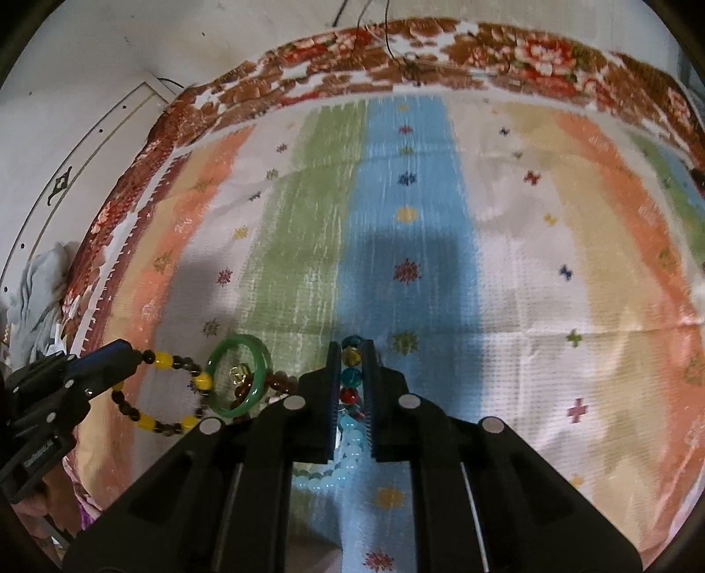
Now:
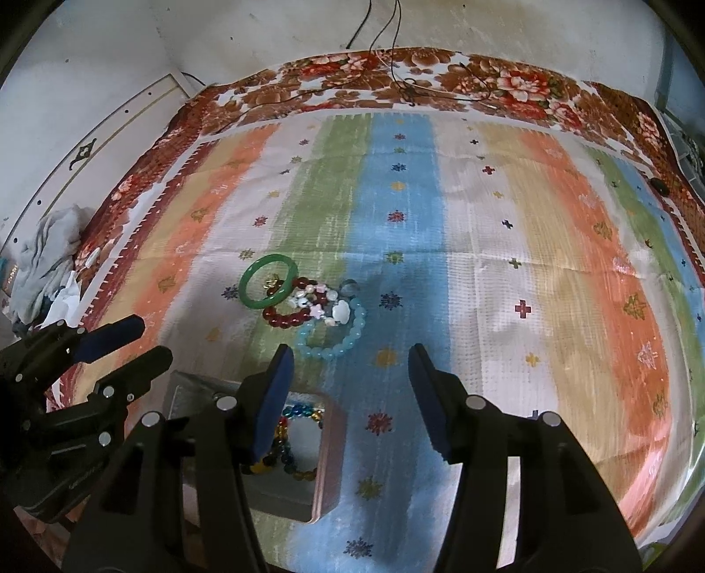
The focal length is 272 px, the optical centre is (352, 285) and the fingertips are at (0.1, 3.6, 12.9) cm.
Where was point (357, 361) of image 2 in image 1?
[353, 498]
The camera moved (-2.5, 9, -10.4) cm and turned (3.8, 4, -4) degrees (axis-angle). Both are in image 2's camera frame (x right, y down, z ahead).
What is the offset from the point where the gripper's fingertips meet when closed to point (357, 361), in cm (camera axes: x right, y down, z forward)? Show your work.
Match in image 1: (353, 498)
Lens distortion: too large to triangulate
Estimated depth ~ 24.2 cm
Right of the camera ~ 0.4 cm
Down from the camera ~ 7.0 cm
From the fingertips = (right, down, depth) - fingertips = (0.4, 7.0, 24.2) - (0.1, 3.6, 12.9) = (0.3, 3.4, 11.3) cm
If I closed now, would that point be between the fingertips? no
